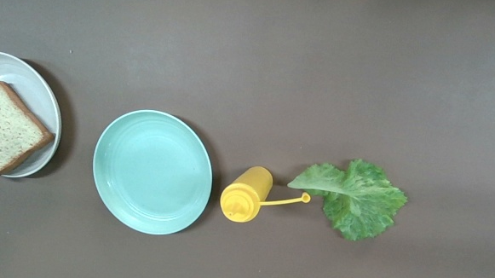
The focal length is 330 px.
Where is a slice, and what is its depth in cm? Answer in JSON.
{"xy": [18, 137], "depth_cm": 53.0}
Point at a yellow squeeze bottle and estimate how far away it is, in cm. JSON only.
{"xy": [245, 194], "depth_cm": 37.5}
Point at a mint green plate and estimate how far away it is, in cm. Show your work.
Pixel: (152, 171)
Opposite edges: (152, 110), (152, 234)
Size in the image = 234 - 110 = 124 px
Physical size: about 19.9 cm
Depth = focal length * physical size / size in the image = 330 * 19.9 / 124 = 53.0 cm
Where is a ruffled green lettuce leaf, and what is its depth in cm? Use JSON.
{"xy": [359, 198], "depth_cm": 48.8}
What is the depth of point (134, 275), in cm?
59.0
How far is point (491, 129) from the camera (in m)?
0.46
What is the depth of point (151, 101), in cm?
51.9
